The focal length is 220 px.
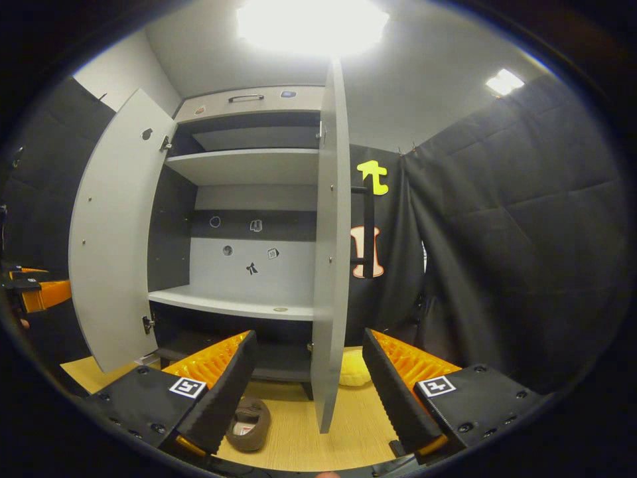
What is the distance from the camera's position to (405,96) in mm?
1506

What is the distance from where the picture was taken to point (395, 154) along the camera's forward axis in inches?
53.62

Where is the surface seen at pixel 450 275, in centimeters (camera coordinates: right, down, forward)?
(63.9, 19.2, 86.6)

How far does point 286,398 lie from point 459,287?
0.863 metres

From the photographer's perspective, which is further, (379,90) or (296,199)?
(379,90)

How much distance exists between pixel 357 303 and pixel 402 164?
3.558 feet

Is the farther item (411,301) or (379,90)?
(379,90)

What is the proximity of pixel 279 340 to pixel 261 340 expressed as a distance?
0.192 feet

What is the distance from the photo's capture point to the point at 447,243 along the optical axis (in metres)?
0.925

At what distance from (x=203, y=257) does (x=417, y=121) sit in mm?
1937

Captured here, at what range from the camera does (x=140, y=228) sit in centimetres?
40.1

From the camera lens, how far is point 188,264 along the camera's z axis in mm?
677

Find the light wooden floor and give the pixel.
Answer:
(296, 438)

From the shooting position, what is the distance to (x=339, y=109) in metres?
0.231

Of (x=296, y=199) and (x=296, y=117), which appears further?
(x=296, y=199)

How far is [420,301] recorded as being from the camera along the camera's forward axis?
1.065m

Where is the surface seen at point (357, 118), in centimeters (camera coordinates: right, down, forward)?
(32.1, -110.2, 143.7)

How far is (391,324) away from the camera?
1.071 metres
